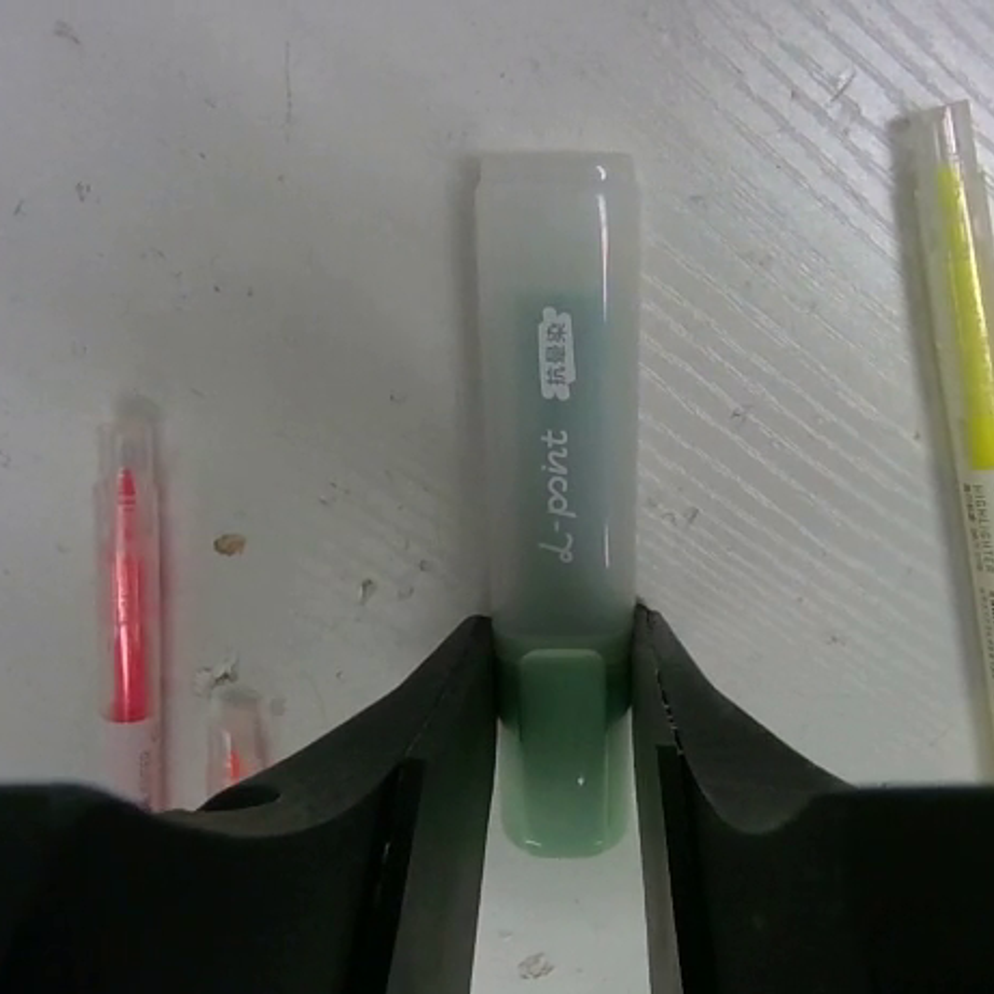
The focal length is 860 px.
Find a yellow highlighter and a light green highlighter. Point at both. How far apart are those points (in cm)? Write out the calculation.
Yellow highlighter: at (954, 214), depth ≈ 12.6 cm
Light green highlighter: at (557, 214), depth ≈ 12.2 cm
Gap in the image plane ≈ 5.9 cm
Depth gap = 12.6 − 12.2 = 0.4 cm
Distance = √(gap in the image plane² + depth gap²) = √(5.9² + 0.4²) = 5.9 cm
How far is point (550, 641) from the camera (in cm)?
14.1
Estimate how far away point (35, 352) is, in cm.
13.4
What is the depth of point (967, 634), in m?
0.152
